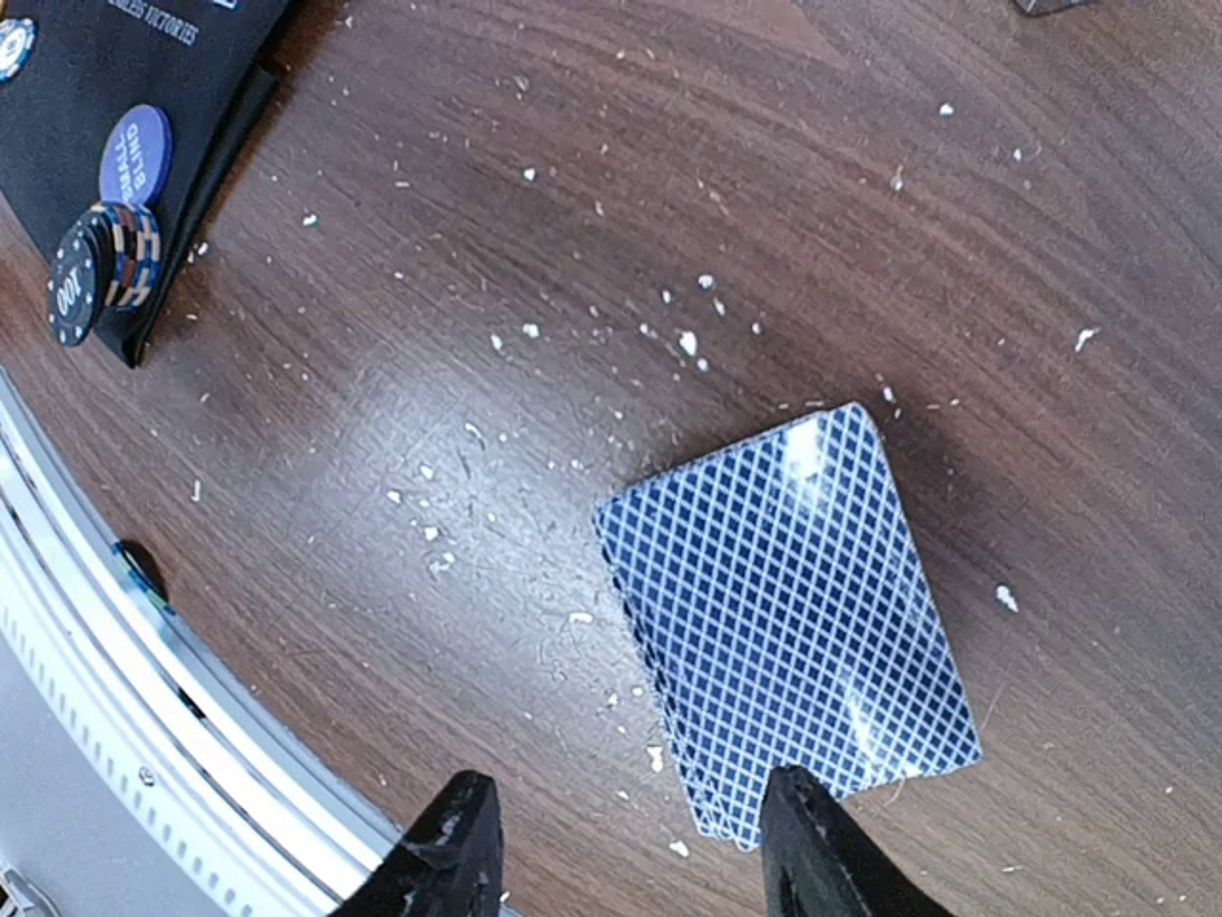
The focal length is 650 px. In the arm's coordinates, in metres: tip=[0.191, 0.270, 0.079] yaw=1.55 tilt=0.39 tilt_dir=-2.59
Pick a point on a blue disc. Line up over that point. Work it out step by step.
Blue disc: at (138, 153)
Where the gripper would land: (667, 699)
Error right in the picture ≈ -0.198 m
Error up in the picture ≈ 0.164 m
Picture right, in the arm's axes = (cos(yaw), sin(yaw)) = (cos(1.55), sin(1.55)) = (0.021, 1.000)
Picture up, in the arm's axes = (-sin(yaw), cos(yaw)) = (-1.000, 0.021)
Move = error right · picture right + error up · picture up = -0.198 · (0.021, 1.000) + 0.164 · (-1.000, 0.021) = (-0.168, -0.195) m
Target = tip + move = (0.191, 0.270) + (-0.168, -0.195) = (0.023, 0.075) m
Length of the move = √((-0.168)² + (-0.195)²) = 0.257 m
Lined up before the move (within 0.02 m)? 0.257 ≥ 0.02, so no
